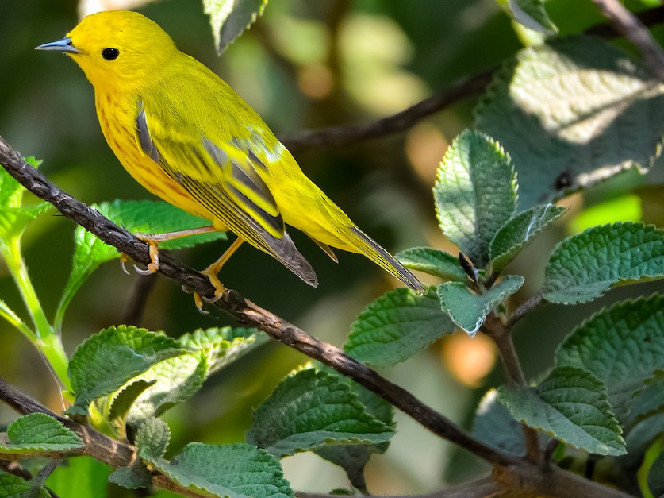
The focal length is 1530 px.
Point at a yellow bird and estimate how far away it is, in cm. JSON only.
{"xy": [205, 148], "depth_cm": 40.8}
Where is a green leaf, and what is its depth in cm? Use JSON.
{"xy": [575, 116], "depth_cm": 41.2}
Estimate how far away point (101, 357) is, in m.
0.314
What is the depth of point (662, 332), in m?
0.346
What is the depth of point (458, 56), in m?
0.504
